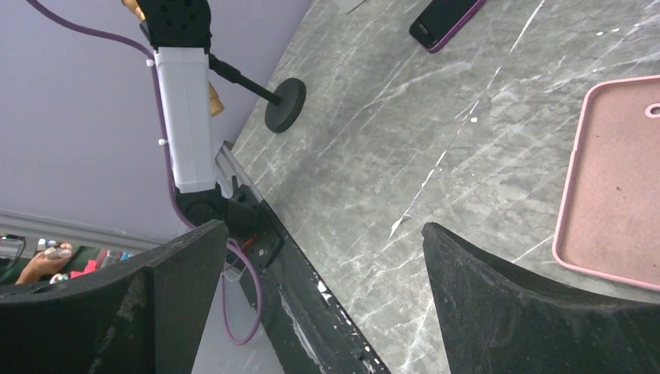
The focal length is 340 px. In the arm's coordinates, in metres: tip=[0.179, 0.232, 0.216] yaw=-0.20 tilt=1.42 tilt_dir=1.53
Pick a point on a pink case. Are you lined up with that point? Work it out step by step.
Pink case: at (605, 245)
Going straight down, the gripper lands at: (504, 291)
Offset right in the picture ≈ 0.077 m
Offset up in the picture ≈ 0.022 m
Picture right, in the arm's axes = (cos(yaw), sin(yaw)) = (cos(-0.20), sin(-0.20)) = (0.980, -0.199)
Picture up, in the arm's axes = (-sin(yaw), cos(yaw)) = (0.199, 0.980)
Move = offset right * picture right + offset up * picture up = 0.077 * (0.980, -0.199) + 0.022 * (0.199, 0.980) = (0.080, 0.006) m
New position = tip + move = (0.179, 0.232) + (0.080, 0.006) = (0.259, 0.238) m
Length of the move = sqrt(0.080^2 + 0.006^2) = 0.080 m
Lined up (within 0.02 m)? 0.080 >= 0.02, so no
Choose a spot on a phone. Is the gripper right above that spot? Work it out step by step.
Phone: at (443, 19)
Going straight down, the gripper lands at: (504, 291)
Offset right in the picture ≈ 0.004 m
Offset up in the picture ≈ 0.321 m
Picture right, in the arm's axes = (cos(yaw), sin(yaw)) = (cos(-0.20), sin(-0.20)) = (0.980, -0.199)
Picture up, in the arm's axes = (-sin(yaw), cos(yaw)) = (0.199, 0.980)
Move = offset right * picture right + offset up * picture up = 0.004 * (0.980, -0.199) + 0.321 * (0.199, 0.980) = (0.068, 0.314) m
New position = tip + move = (0.179, 0.232) + (0.068, 0.314) = (0.247, 0.546) m
Length of the move = sqrt(0.068^2 + 0.314^2) = 0.321 m
Lined up (within 0.02 m)? 0.321 >= 0.02, so no
